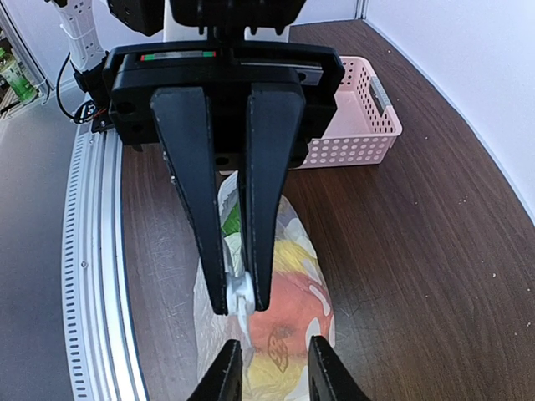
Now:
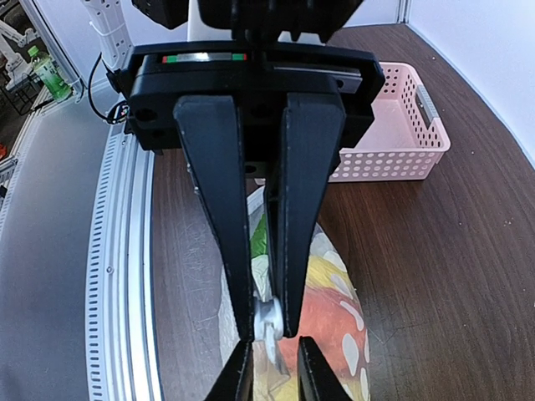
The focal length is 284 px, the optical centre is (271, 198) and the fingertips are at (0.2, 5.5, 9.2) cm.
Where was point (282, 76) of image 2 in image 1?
[248, 69]
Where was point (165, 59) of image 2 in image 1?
[143, 57]
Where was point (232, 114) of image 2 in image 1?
[202, 103]
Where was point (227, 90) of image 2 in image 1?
[198, 82]
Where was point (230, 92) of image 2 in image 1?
[200, 84]
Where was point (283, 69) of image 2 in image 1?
[250, 65]
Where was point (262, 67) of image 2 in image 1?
[230, 61]
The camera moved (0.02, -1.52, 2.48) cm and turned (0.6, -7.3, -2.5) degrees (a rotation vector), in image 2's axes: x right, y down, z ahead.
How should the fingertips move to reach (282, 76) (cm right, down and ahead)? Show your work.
Same point in image 1: (248, 69)
Lens distortion: small
Without the rotation = (248, 69) rotated by (-0.6, 7.3, 2.5) degrees = (290, 73)
Parallax in x = 290 − 282 = 8 px, too small to triangulate
Depth by eye ≈ 8.7 cm
Right of the camera ≈ 0.4 cm
Down from the camera ≈ -4.0 cm
Offset = (right, down, depth) − fingertips = (0.4, -4.0, 8.7) − (0.2, 5.5, 9.2) = (0.2, -9.5, -0.5) cm
Is that point where the fingertips would close? no
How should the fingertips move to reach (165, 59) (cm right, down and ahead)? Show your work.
Same point in image 1: (143, 57)
Lens distortion: too large to triangulate
Depth by eye ≈ 8.5 cm
Right of the camera ≈ -3.6 cm
Down from the camera ≈ -4.8 cm
Offset = (right, down, depth) − fingertips = (-3.6, -4.8, 8.5) − (0.2, 5.5, 9.2) = (-3.8, -10.3, -0.7) cm
Is that point where the fingertips would close? no
